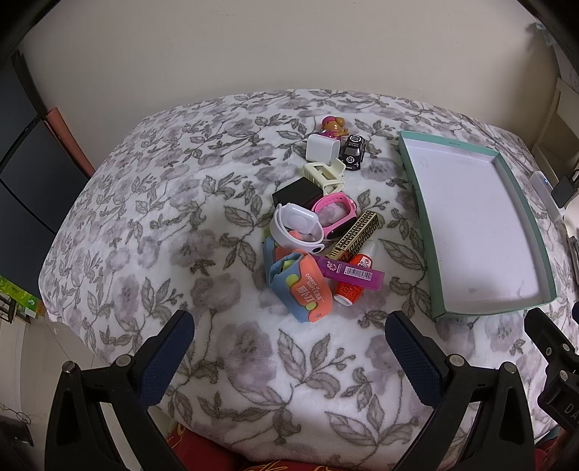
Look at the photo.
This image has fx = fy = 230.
(1) Can you tell if the point at x=274, y=140 is closer to the camera than the point at x=354, y=138? Yes or no?
Solution: No
(2) the point at x=208, y=260 vs the point at x=388, y=365, which is further away
Solution: The point at x=208, y=260
(3) For the point at x=176, y=215 and the point at x=154, y=281, which is farther from the camera?
Solution: The point at x=176, y=215
(4) Is the point at x=340, y=211 less than 11 centimeters away from where the picture was taken? Yes or no?
Solution: No
